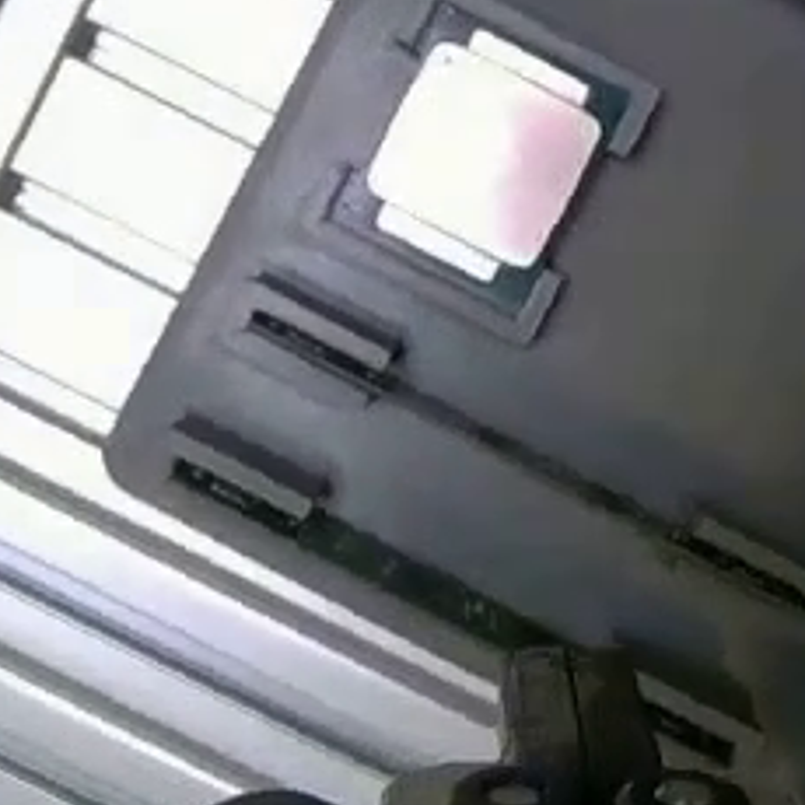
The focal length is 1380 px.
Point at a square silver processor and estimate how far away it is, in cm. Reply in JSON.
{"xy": [491, 138], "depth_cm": 30.0}
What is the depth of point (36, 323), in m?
0.326
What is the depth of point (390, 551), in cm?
31.4
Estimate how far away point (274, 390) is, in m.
0.315
